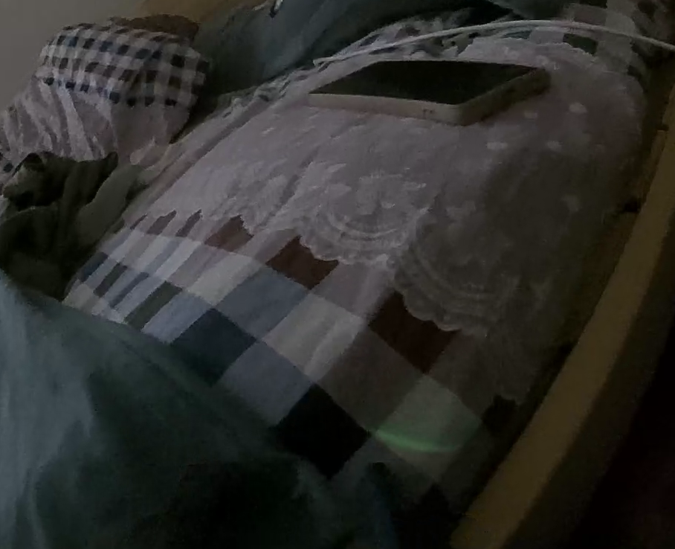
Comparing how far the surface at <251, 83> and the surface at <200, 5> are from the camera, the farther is the surface at <200, 5>.
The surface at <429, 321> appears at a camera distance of 5.8 inches.
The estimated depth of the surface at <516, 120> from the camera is 8.2 inches.
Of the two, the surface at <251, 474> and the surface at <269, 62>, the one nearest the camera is the surface at <251, 474>.
